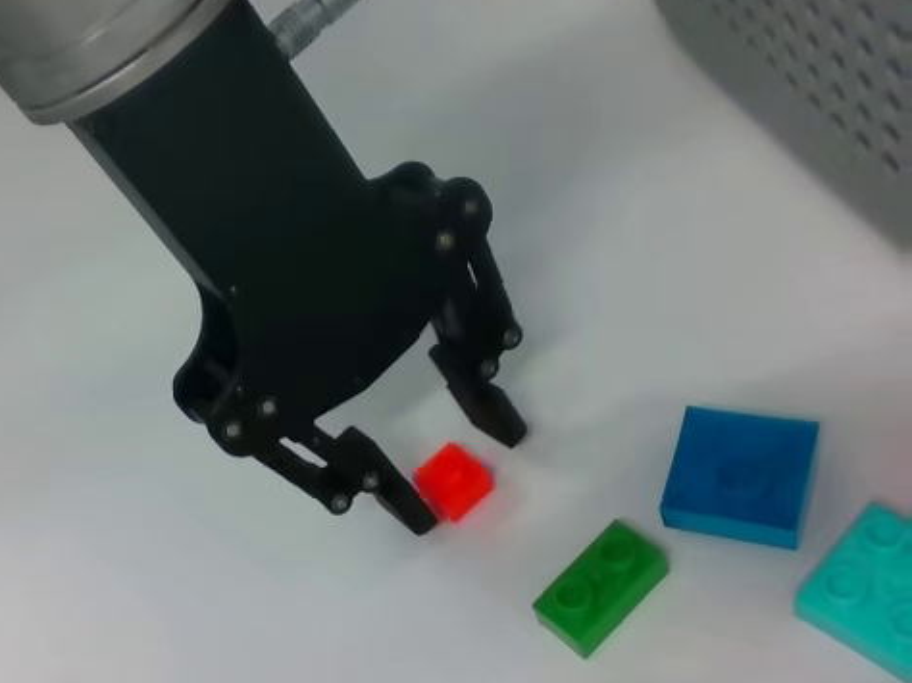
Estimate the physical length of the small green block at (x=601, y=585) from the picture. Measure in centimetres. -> 3.2
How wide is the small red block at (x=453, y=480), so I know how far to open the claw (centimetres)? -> 1.7
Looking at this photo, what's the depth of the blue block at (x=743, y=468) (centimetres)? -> 28.7
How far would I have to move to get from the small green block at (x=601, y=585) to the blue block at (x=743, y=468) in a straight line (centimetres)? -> 4.5
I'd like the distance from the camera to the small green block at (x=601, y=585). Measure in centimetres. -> 28.4
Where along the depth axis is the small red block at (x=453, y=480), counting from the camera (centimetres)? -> 31.8
